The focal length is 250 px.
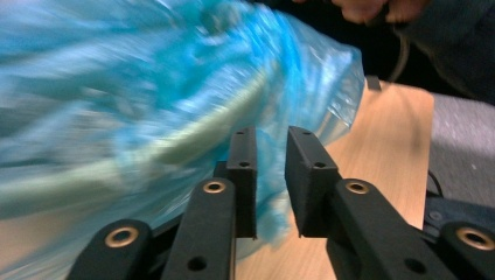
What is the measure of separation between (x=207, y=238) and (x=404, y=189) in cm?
31.2

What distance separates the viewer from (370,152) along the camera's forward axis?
0.342 metres

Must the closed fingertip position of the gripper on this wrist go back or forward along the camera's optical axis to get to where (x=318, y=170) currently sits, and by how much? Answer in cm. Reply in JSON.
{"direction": "back", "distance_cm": 3.5}

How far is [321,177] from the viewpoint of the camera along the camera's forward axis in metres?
0.078

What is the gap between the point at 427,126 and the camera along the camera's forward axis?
371 mm

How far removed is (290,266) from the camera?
241 millimetres

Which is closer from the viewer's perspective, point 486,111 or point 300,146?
point 300,146

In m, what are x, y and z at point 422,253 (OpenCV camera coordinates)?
(0.035, 0.023, 0.050)

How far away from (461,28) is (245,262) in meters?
0.287

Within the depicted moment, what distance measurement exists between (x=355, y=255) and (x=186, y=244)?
0.136 feet

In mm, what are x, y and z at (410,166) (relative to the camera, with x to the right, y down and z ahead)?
(209, 34, 320)

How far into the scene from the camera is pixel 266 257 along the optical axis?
0.816 ft

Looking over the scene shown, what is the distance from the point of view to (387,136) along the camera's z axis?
0.362 metres

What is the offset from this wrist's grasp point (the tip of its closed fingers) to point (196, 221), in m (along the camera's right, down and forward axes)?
(-0.022, 0.012, -0.053)

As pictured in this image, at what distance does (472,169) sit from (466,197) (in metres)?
0.157

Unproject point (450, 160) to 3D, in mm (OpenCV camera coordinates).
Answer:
(849, 86, 1045)

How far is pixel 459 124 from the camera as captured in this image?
1.193 metres

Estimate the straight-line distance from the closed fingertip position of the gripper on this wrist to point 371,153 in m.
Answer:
0.277

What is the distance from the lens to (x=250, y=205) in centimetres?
7.9

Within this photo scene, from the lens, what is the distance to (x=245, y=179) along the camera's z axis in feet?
0.253

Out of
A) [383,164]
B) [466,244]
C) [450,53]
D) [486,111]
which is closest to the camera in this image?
[466,244]

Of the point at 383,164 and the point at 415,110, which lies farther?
the point at 415,110

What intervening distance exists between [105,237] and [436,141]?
54.54 inches

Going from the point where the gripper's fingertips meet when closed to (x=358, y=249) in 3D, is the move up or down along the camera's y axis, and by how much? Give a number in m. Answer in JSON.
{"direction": "down", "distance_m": 0.018}

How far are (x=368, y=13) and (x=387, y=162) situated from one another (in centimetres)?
18.8

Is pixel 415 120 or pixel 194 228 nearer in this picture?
pixel 194 228

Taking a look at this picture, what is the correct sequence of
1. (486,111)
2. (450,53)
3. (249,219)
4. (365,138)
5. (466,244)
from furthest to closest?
(486,111)
(365,138)
(450,53)
(249,219)
(466,244)
